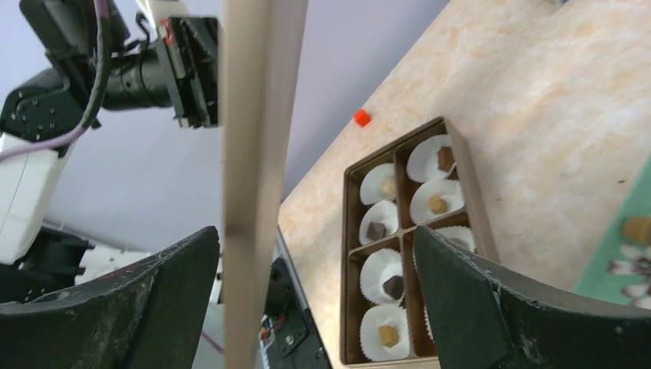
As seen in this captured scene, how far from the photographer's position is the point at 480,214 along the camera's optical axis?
0.401 m

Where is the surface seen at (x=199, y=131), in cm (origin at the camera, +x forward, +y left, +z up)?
(72.8, 27.8, 12.0)

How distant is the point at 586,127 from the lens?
38.7cm

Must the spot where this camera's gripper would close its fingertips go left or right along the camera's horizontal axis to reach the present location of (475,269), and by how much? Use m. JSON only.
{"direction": "right", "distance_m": 0.047}

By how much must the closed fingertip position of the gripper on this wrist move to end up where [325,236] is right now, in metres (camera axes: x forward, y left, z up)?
(0.488, -0.004, -0.074)

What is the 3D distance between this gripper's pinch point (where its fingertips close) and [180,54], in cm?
22.7

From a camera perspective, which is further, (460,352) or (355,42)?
(355,42)

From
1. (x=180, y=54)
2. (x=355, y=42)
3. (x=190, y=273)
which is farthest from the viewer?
(x=355, y=42)

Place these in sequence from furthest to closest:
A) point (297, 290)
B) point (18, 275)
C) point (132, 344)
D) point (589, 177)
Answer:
point (297, 290), point (18, 275), point (589, 177), point (132, 344)

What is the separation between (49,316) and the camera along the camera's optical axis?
56 mm

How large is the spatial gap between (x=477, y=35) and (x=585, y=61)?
21.4 cm

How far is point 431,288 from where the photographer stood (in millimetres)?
126

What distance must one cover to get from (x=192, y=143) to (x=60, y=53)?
1.430 ft

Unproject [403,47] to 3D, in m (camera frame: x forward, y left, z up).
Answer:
(0.781, -0.183, 0.329)

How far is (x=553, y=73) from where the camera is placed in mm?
451

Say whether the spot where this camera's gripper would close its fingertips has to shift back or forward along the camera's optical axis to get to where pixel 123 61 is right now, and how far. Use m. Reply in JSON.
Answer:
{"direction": "forward", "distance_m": 0.170}

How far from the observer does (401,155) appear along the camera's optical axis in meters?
0.538

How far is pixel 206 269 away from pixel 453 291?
90 millimetres

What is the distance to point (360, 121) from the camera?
0.708 meters

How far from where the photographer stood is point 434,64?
2.121 feet

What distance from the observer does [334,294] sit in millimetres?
552

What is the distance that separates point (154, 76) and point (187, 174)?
19.38 inches

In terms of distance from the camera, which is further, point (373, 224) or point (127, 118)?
point (127, 118)

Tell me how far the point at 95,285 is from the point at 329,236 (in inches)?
21.86

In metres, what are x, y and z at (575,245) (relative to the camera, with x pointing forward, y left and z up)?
(0.341, -0.259, -0.061)

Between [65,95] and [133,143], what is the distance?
0.412 m

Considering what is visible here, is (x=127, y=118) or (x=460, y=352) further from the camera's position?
(x=127, y=118)
